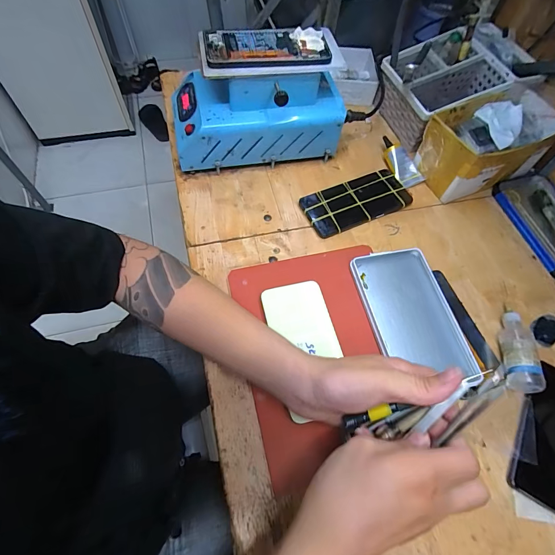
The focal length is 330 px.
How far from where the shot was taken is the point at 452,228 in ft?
1.614

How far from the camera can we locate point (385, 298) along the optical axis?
42.2 cm

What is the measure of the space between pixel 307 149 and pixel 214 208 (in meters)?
0.173

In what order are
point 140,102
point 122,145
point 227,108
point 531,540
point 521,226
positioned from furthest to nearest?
point 140,102, point 122,145, point 521,226, point 227,108, point 531,540

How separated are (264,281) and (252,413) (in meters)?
0.156

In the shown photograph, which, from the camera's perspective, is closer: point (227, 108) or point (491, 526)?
point (491, 526)

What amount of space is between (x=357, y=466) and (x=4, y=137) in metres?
1.861

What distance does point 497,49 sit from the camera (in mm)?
521

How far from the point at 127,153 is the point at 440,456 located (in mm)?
1823

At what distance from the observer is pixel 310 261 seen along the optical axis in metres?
0.445

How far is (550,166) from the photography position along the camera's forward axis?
531 mm

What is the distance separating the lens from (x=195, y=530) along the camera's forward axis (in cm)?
37.4

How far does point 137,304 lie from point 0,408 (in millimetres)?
140

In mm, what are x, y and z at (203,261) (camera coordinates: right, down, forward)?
(-99, -21, 443)

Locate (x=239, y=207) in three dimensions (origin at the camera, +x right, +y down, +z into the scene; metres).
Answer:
(-0.056, -0.104, 0.490)

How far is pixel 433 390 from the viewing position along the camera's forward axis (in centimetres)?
24.9

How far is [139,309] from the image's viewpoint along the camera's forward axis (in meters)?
0.345

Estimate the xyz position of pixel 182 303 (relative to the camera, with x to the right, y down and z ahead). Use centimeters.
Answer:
(-9.5, 2.6, 33.1)

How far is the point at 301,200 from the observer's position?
0.491m

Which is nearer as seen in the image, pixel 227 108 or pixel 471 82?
pixel 227 108

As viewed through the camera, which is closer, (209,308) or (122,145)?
(209,308)

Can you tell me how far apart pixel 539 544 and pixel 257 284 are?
38.7 cm

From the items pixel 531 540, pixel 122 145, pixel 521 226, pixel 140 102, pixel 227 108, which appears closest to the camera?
pixel 531 540
